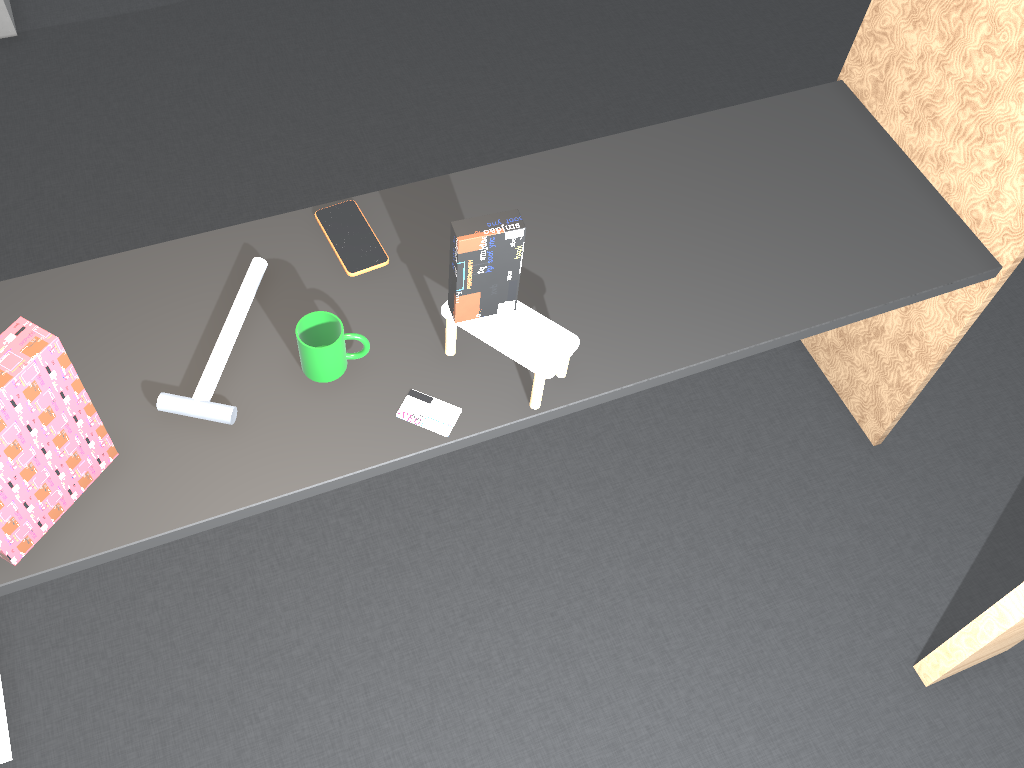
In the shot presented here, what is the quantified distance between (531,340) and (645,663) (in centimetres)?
80.3

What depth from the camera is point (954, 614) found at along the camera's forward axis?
6.651 ft

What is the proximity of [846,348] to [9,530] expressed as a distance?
67.63 inches

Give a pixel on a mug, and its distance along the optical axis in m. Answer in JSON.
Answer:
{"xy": [323, 335], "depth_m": 1.508}

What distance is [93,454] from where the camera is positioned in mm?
1347

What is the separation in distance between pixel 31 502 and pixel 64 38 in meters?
1.997

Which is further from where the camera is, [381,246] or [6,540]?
[381,246]

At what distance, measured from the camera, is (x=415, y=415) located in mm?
1476

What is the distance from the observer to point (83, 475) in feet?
4.424

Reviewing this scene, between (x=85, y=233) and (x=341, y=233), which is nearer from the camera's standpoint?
(x=341, y=233)

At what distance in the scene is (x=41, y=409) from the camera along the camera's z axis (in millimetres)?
1203

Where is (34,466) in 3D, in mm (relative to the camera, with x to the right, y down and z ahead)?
(-599, 103, 1242)

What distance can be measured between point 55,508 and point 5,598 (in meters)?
0.719

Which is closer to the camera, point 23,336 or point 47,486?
point 23,336

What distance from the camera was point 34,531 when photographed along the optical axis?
1306mm

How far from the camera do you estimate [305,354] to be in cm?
144.6

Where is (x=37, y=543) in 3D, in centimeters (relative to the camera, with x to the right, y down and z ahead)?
(-63.3, 21.3, 132.2)

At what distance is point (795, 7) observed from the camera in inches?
123.21

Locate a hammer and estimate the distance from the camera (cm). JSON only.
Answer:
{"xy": [218, 358], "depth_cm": 147.7}
